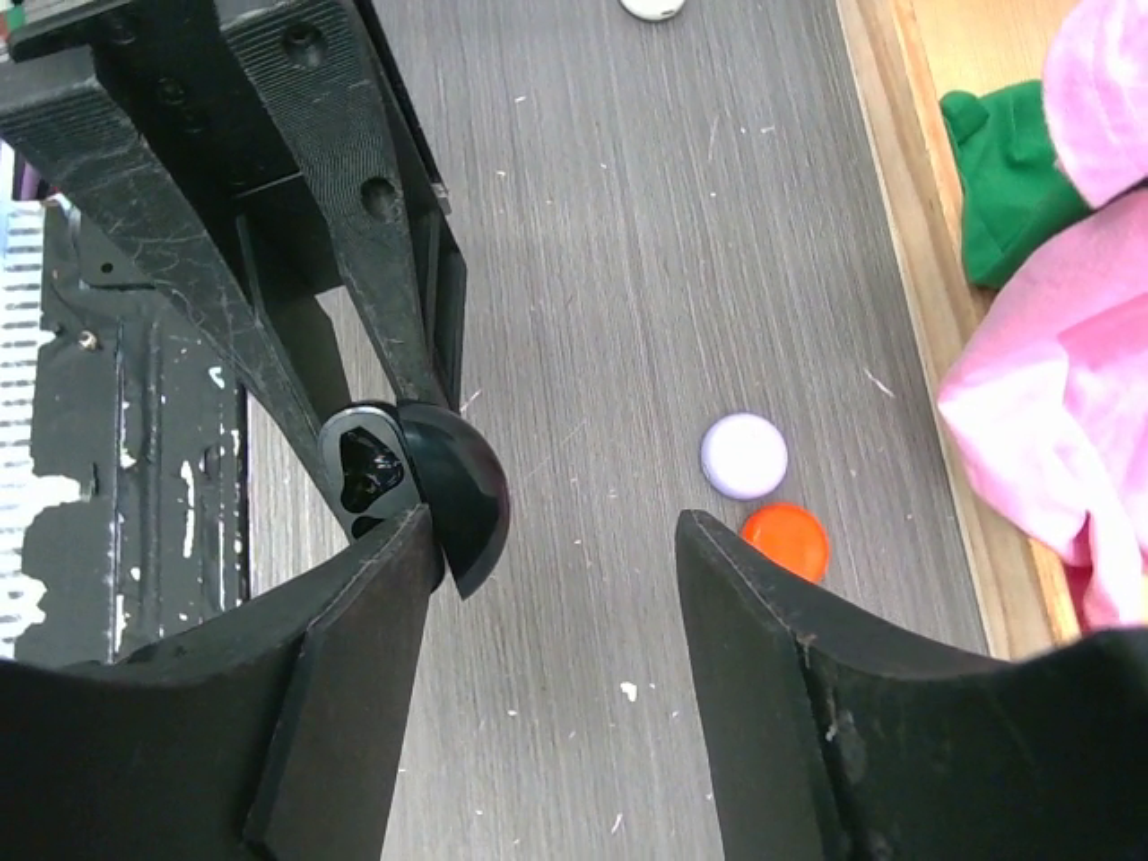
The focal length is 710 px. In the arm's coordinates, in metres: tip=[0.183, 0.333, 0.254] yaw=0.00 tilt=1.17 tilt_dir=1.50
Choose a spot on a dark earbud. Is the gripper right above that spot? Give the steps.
Dark earbud: at (391, 458)
Spot straight below the gripper: (486, 598)
Error right in the image ≈ -0.035 m
Error up in the image ≈ 0.015 m
Image right, in the arm's axes = (cos(yaw), sin(yaw)) = (cos(0.00), sin(0.00)) = (1.000, 0.000)
Image up, in the arm's axes = (-sin(yaw), cos(yaw)) = (0.000, 1.000)
Move = error right · image right + error up · image up = -0.035 · (1.000, 0.000) + 0.015 · (0.000, 1.000) = (-0.035, 0.015) m
Target = tip + move = (0.183, 0.333) + (-0.035, 0.015) = (0.148, 0.348) m
Length of the move = √((-0.035)² + 0.015²) = 0.038 m
Lined up (within 0.02 m)? 0.038 ≥ 0.02, so no
